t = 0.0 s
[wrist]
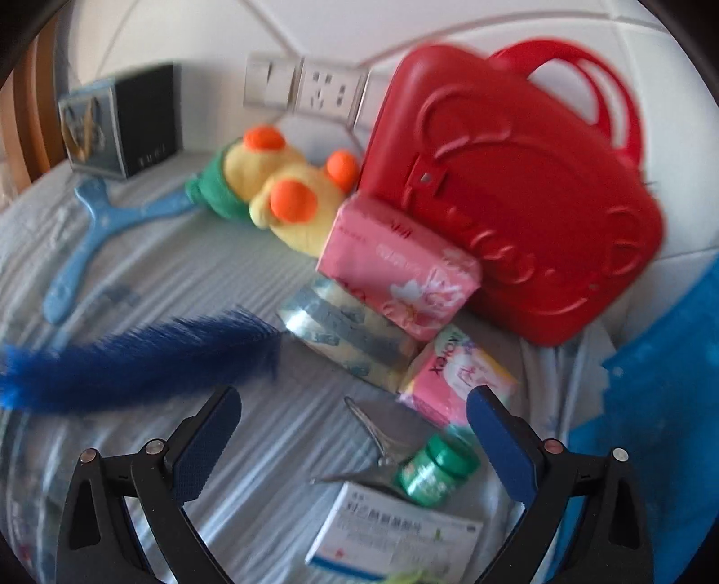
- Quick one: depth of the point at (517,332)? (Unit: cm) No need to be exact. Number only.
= 27
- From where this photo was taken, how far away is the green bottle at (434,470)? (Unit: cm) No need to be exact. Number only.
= 14
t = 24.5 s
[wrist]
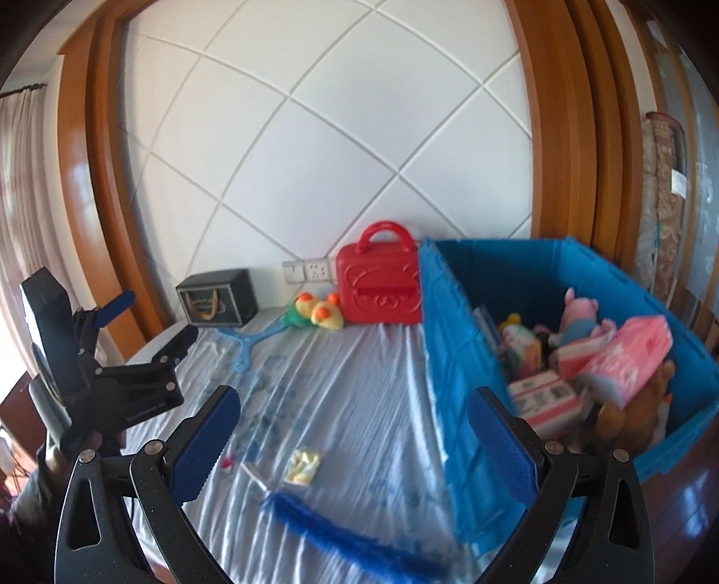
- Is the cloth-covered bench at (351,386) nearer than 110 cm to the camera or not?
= yes
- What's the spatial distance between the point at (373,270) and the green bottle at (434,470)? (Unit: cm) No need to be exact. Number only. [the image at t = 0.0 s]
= 14
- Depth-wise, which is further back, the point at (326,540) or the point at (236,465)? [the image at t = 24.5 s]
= point at (236,465)
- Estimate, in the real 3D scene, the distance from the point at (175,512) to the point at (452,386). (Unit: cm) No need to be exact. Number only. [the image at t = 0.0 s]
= 18
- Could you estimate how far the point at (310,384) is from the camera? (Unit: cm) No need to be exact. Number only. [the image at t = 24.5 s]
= 67
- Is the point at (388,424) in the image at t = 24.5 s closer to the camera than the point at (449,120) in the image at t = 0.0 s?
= no
